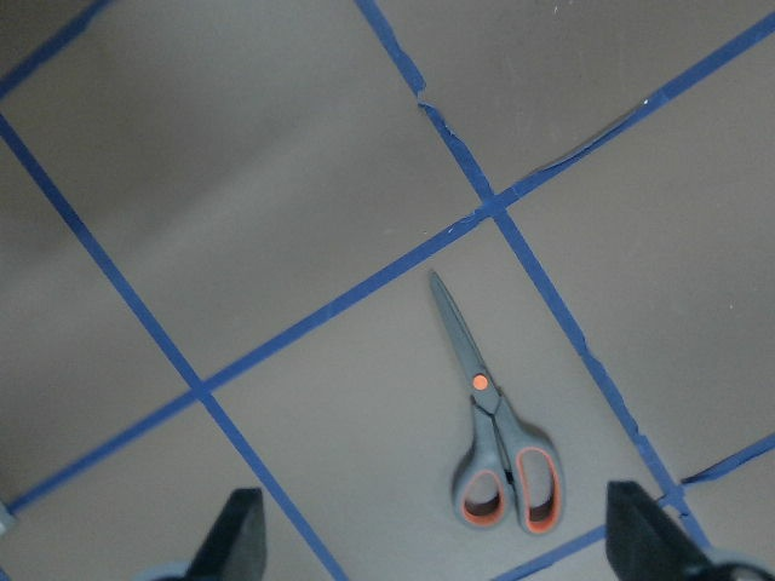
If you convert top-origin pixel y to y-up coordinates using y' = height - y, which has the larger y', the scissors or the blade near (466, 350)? The blade
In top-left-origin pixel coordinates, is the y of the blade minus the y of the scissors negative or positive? Negative
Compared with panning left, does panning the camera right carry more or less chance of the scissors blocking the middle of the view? More
